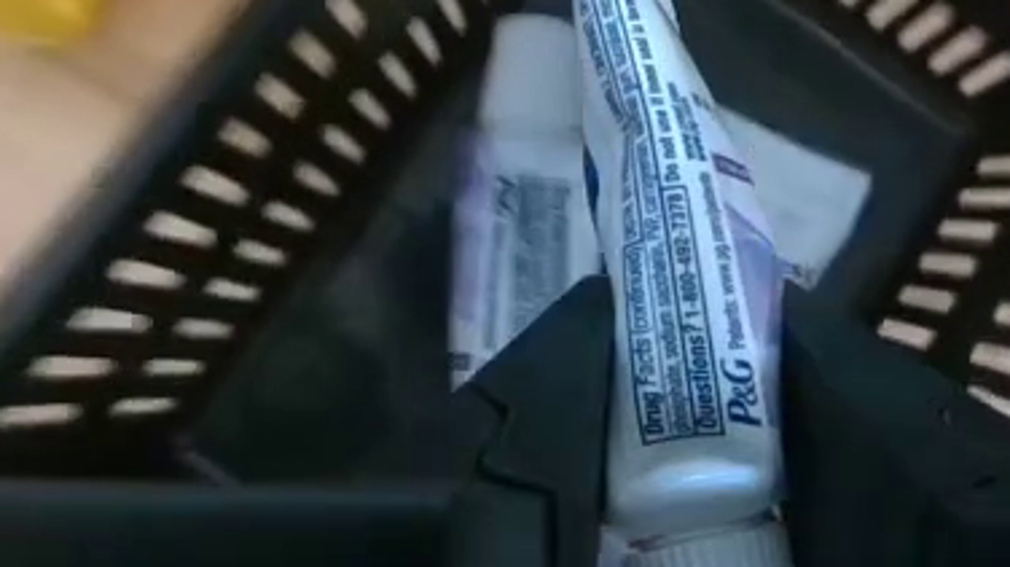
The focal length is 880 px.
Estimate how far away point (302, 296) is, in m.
0.15
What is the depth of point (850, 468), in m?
0.08
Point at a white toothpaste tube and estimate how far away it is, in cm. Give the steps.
Position in the image: (648, 157)
Endpoints: (604, 244), (773, 232)
Apparent size = √((773 - 604)² + (244 - 232)²) = 169 px
Physical size ≈ 1.9 cm
Distance = focal length · physical size / apparent size = 880 · 1.9 / 169 = 9.9 cm
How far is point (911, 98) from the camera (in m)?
0.16
